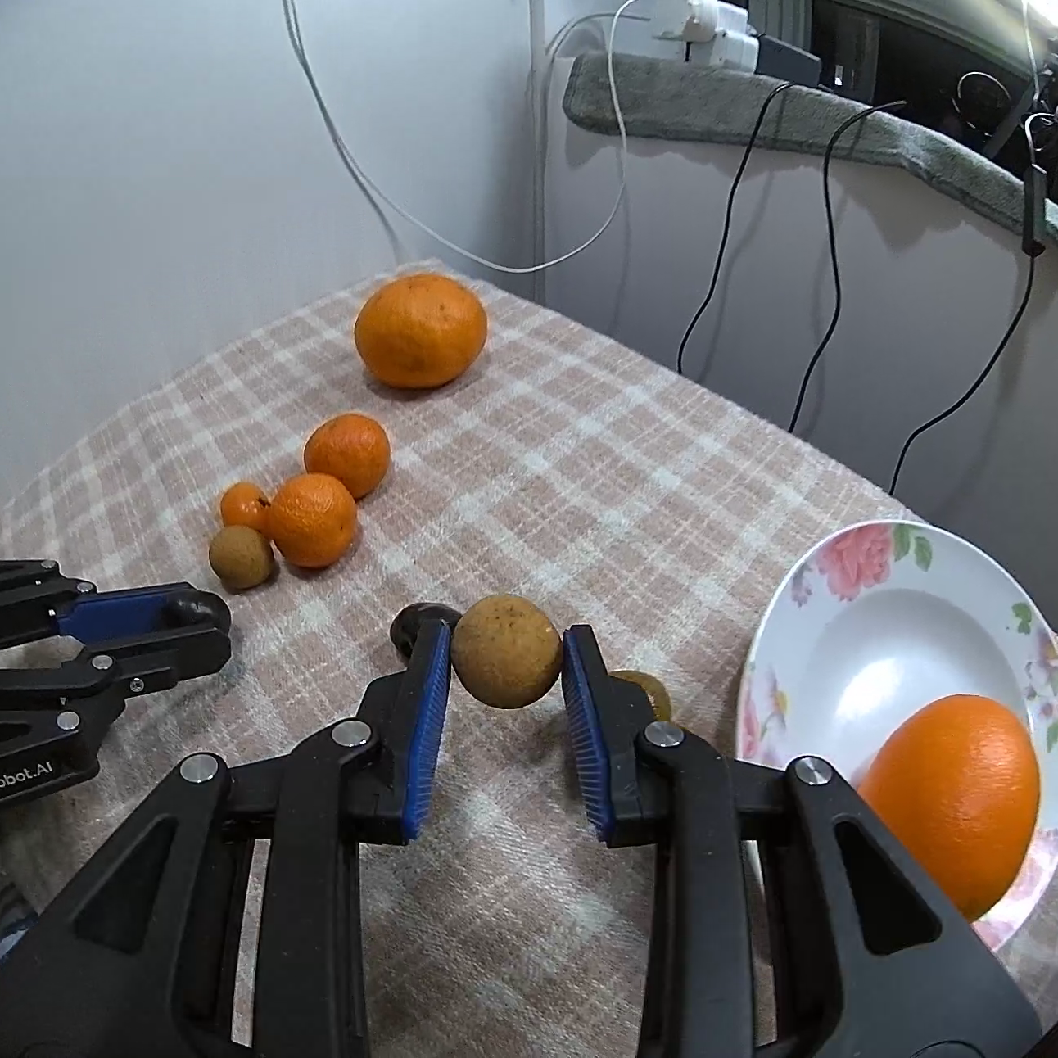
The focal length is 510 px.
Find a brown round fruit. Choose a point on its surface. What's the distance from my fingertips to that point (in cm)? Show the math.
Where the fingertips would meet: pixel (505, 649), depth ≈ 12.9 cm
Brown round fruit: pixel (505, 662), depth ≈ 11.0 cm
Ahead = object depth − fingertip depth = 11.0 − 12.9 = -1.9 cm
Right of the fingertips ≈ 0.0 cm
Down from the fingertips ≈ -0.2 cm
Straight-line distance = √(ahead² + right² + down²) = √((-1.9)² + 0.0² + (-0.2)²) = 1.9 cm
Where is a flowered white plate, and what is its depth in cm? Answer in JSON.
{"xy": [865, 625], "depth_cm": 15.3}
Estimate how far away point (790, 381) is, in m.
0.394
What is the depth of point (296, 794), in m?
0.062
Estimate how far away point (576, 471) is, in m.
0.230
